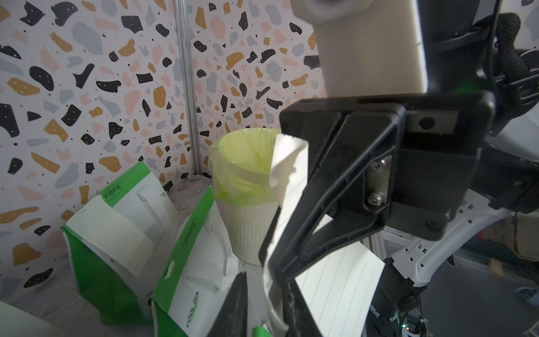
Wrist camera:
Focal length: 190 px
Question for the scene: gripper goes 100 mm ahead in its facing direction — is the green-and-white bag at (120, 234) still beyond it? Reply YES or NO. YES
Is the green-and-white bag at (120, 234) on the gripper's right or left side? left
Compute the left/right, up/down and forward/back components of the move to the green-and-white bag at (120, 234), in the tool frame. 252 mm left; 145 mm down; 187 mm forward
